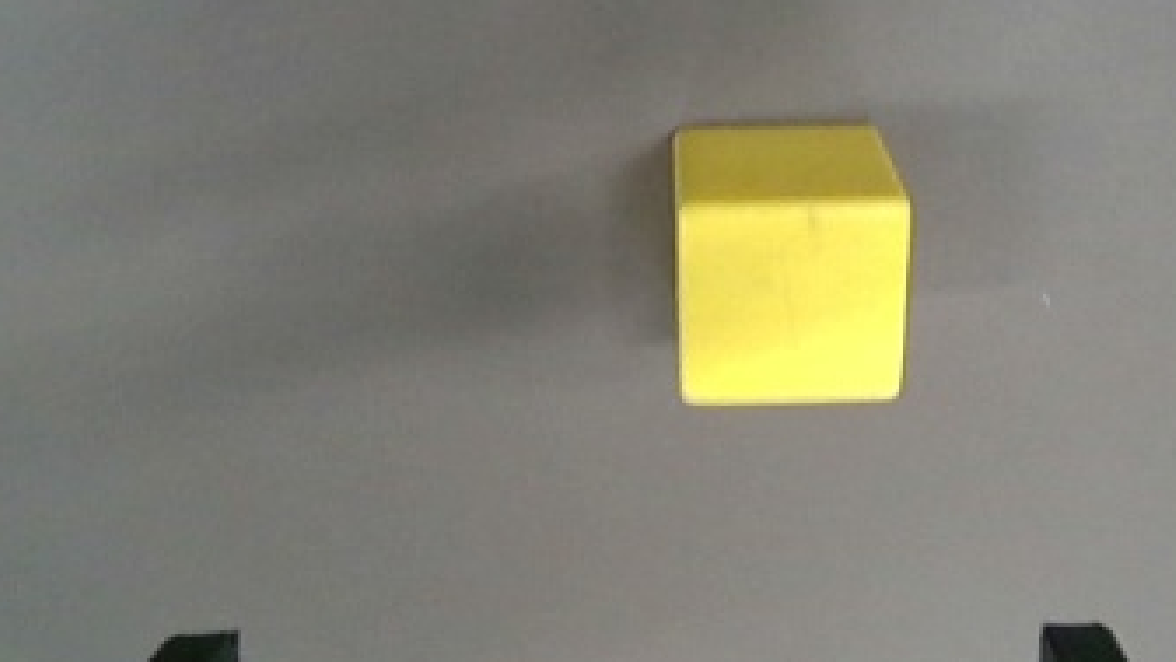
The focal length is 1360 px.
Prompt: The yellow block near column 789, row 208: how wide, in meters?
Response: 0.049 m.

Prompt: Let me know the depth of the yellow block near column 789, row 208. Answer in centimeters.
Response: 28.7 cm.

